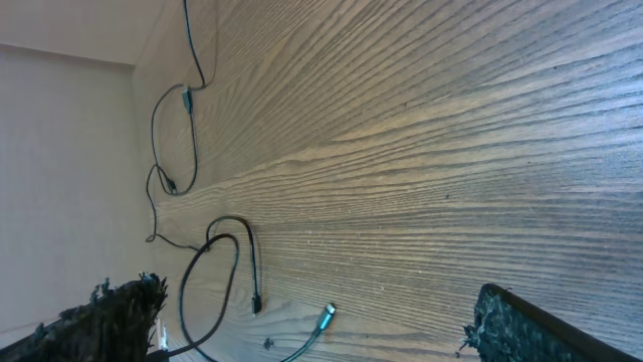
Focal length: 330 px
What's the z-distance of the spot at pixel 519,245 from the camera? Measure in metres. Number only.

0.188

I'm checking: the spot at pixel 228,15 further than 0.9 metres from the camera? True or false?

False

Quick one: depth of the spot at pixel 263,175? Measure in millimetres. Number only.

402

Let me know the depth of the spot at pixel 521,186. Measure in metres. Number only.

0.184

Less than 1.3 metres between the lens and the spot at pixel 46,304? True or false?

True

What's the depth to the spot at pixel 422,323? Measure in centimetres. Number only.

24.3

